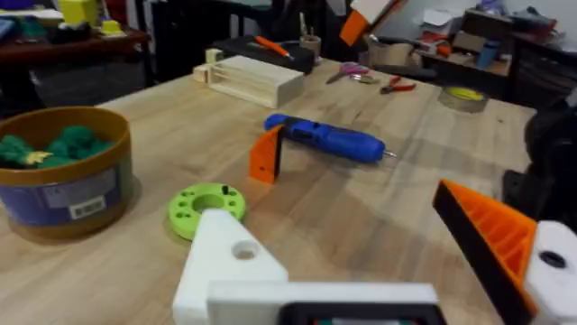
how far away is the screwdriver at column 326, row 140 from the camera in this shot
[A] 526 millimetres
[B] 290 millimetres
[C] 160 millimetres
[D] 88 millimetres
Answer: [A] 526 millimetres
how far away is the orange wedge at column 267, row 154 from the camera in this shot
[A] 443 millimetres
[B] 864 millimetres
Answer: [A] 443 millimetres
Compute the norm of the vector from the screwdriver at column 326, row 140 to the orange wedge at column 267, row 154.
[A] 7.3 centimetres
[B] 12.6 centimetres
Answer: [B] 12.6 centimetres
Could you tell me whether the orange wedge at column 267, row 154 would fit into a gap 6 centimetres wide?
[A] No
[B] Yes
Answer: [B] Yes
